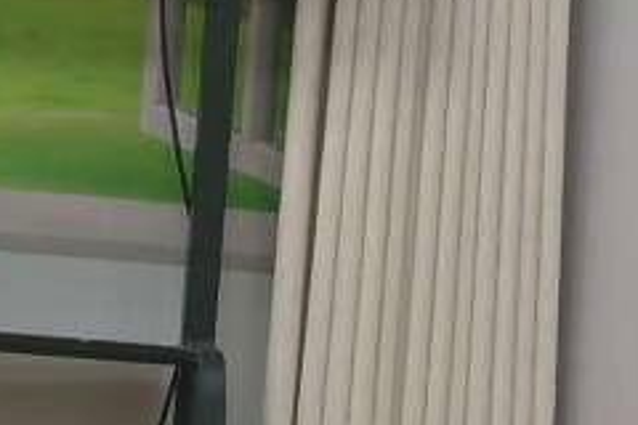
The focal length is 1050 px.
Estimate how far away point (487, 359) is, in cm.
132.4
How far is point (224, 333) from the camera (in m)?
1.455
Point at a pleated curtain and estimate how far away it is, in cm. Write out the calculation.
Pixel: (434, 118)
Edges: (325, 119), (563, 134)
Apparent size = √((563 - 325)² + (134 - 119)²) = 238 px
True size ≈ 31.2 cm
Distance from the camera = focal length × true size / apparent size = 1050 × 31.2 / 238 = 137.6 cm
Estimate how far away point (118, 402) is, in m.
1.439
